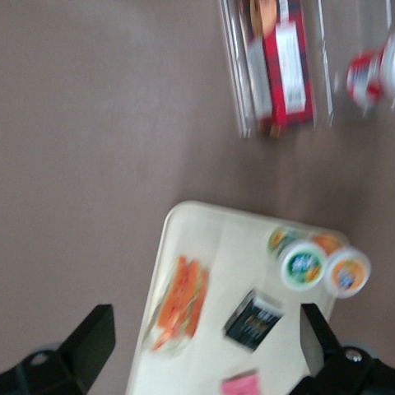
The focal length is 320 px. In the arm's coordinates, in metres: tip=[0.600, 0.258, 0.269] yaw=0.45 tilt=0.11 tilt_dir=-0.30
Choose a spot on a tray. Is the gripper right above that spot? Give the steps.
Tray: pixel (179, 237)
Spot straight below the gripper: (207, 196)
Error right in the picture: about -0.040 m
Error up in the picture: about -0.056 m
Picture right, in the arm's axes = (cos(yaw), sin(yaw)) = (cos(0.45), sin(0.45)) = (0.900, 0.435)
Picture up, in the arm's axes = (-sin(yaw), cos(yaw)) = (-0.435, 0.900)
Move = error right * picture right + error up * picture up = -0.040 * (0.900, 0.435) + (-0.056) * (-0.435, 0.900) = (-0.012, -0.068) m
Target = tip + move = (0.600, 0.258) + (-0.012, -0.068) = (0.588, 0.190) m
Distance to move = sqrt((-0.012)^2 + (-0.068)^2) = 0.069 m
Lined up (within 0.02 m)? 0.069 >= 0.02, so no
